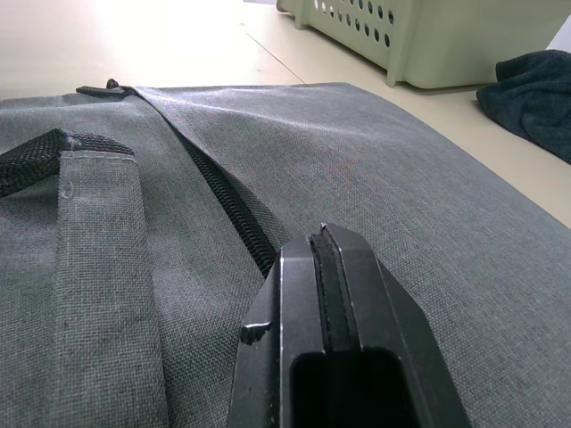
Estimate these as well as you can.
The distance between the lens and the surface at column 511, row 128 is 36.7 centimeters.
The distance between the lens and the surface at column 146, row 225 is 11.2 centimeters.
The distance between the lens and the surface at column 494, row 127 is 37.9 centimeters.
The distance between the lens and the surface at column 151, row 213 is 11.7 centimeters.
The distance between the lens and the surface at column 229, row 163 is 13.4 centimeters.
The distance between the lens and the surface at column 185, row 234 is 11.2 centimeters.
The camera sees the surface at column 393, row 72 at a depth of 38.3 centimeters.
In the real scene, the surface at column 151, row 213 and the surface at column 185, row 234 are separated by 1.5 centimeters, point to point.
